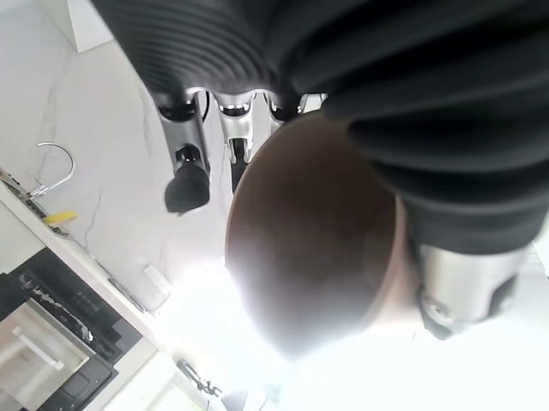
### What depth does the camera see the point at (256, 245) at? Give it in centimeters.
13.8

### How far from the camera would you say the point at (236, 241) is? Give it in centimeters.
13.2

### Where along the depth axis is the point at (522, 155), counting from the camera? Give it in centimeters.
5.1

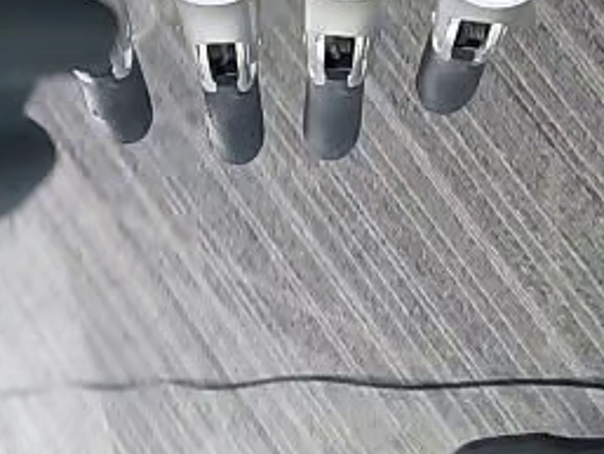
### What depth does the camera see the point at (475, 370) at? Give it in centimeters.
73.7

### How far from the camera would you say the point at (5, 281) is? Give it in centimeters.
100.4

### Where along the depth axis is the point at (285, 375), counting from the camera? Give it in centimeters.
83.6

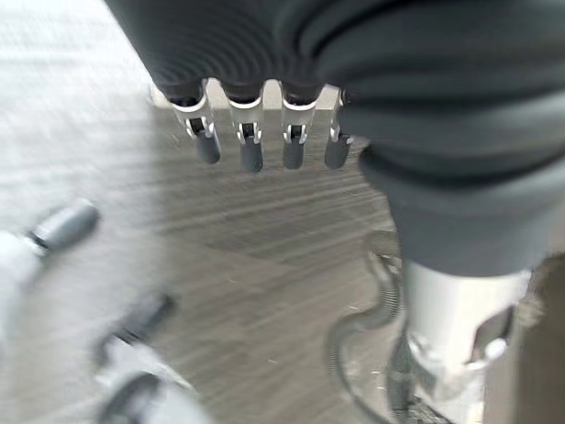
### What depth does the camera see the point at (123, 180) at? Give it in centimeters.
58.5

### How far from the camera would you say the point at (504, 267) is? Give it in centimeters.
7.2

### Where along the depth axis is the point at (61, 50), counting from the camera? Give it in centimeters.
53.2

